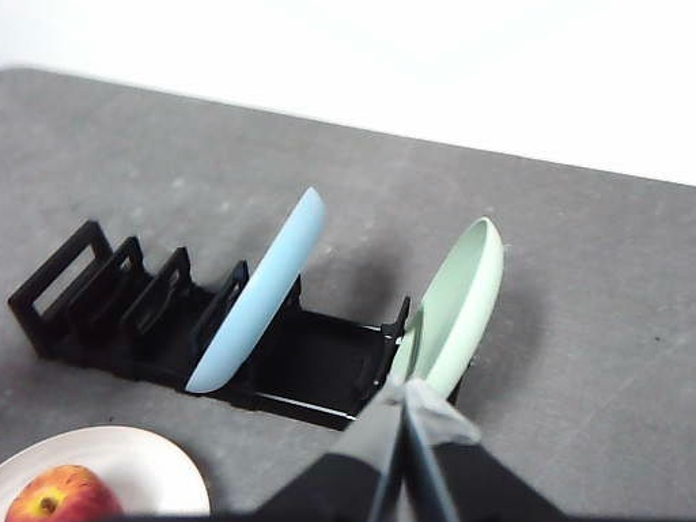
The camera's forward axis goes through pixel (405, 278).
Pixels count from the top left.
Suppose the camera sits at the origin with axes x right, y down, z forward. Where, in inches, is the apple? (-9.2, 6.0, 16.7)
